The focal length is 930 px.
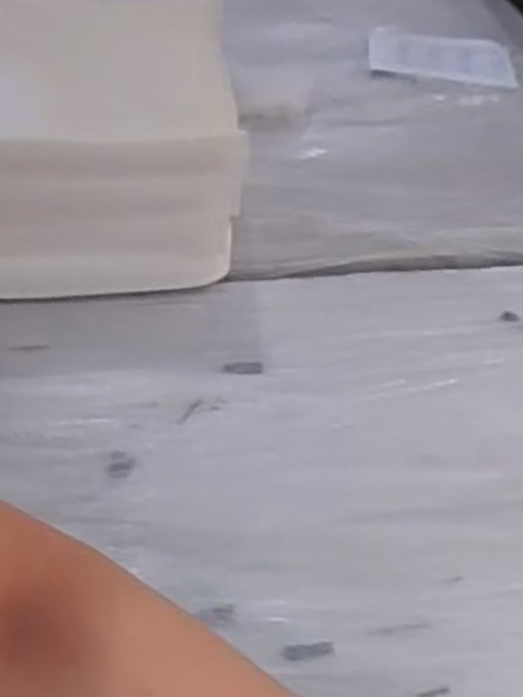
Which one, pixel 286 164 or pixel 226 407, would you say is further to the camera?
pixel 286 164

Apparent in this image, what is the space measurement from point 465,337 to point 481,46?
100.9 centimetres

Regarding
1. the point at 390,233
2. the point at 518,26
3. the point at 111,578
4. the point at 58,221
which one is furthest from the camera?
the point at 518,26

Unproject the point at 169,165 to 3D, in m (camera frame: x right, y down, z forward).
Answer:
(-0.115, -0.227, 1.159)

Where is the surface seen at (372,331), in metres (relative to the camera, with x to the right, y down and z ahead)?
(0.148, -0.023, 1.248)

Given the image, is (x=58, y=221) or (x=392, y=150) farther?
(x=392, y=150)

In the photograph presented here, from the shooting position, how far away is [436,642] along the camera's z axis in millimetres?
920

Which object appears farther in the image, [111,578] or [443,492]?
[443,492]

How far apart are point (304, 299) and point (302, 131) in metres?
0.503

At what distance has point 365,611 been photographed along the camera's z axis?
940mm

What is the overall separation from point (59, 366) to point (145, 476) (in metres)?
0.209

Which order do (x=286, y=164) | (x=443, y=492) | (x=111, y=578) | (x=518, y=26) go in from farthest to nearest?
(x=518, y=26) > (x=286, y=164) > (x=443, y=492) > (x=111, y=578)

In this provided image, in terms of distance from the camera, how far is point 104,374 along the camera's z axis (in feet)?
3.799

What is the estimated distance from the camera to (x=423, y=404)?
1.171 meters

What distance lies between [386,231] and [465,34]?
876mm

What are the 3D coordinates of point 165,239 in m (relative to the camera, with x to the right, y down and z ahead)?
(-0.126, -0.143, 1.225)

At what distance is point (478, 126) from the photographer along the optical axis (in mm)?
1708

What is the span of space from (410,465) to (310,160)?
0.674 meters

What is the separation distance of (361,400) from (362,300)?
192 millimetres

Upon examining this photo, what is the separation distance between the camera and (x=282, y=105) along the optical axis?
170.2cm

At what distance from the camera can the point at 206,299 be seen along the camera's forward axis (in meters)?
1.264

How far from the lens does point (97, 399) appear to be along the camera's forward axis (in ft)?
3.678

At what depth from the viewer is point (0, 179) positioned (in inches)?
45.01
